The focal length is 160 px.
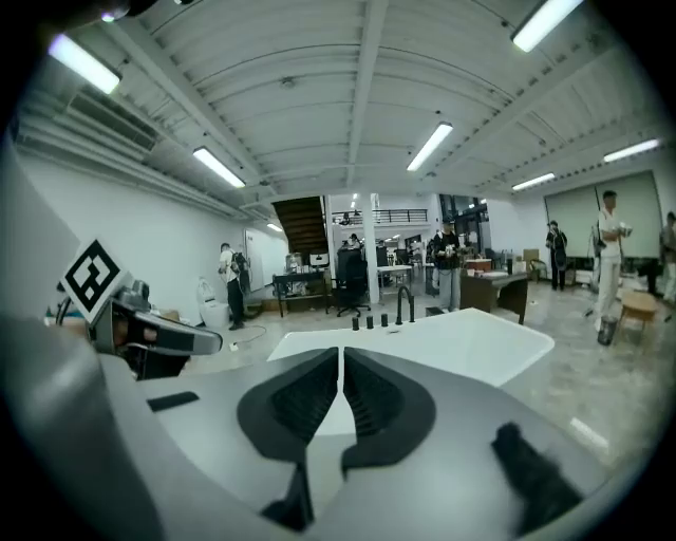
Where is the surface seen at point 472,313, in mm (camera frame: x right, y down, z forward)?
(1040, 339, 1041)

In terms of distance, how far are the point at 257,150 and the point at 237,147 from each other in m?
0.403

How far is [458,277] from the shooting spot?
2244 mm

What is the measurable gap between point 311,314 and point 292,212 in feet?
9.576

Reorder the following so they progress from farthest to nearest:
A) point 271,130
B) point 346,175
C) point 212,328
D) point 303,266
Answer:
point 303,266
point 346,175
point 212,328
point 271,130

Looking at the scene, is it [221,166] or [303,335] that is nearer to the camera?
[303,335]

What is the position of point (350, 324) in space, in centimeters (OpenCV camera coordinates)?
(14.2, 90.5, 258.5)

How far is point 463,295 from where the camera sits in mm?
1679

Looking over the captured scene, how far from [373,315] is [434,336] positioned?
2.099 metres

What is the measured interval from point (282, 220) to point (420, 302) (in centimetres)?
435.4

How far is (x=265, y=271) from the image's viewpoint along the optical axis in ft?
19.521

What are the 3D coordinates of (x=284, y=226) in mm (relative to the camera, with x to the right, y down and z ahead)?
(-1777, -1375, 4744)

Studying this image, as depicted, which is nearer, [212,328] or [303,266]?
[212,328]

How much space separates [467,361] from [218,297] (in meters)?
4.548

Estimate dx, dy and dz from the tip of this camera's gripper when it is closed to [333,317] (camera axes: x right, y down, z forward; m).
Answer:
(-0.154, 0.848, 2.895)

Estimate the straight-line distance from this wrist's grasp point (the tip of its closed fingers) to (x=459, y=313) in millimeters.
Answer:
1406

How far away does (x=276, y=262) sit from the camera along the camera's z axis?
20.284 ft

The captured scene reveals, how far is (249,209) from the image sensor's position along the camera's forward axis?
3.920 metres

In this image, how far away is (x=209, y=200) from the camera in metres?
2.674

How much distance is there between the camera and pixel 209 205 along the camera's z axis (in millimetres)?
2917

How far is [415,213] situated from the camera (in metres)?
5.865

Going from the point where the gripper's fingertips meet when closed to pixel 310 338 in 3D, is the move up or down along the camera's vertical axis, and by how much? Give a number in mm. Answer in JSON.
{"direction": "down", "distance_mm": 407}

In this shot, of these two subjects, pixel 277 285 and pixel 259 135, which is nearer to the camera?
pixel 259 135

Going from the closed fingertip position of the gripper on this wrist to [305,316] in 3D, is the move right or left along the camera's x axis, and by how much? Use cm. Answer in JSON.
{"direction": "left", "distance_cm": 73.0}

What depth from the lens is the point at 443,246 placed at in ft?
7.608

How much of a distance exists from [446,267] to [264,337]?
3.102 m

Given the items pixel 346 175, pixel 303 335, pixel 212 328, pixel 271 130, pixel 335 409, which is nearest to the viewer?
pixel 335 409
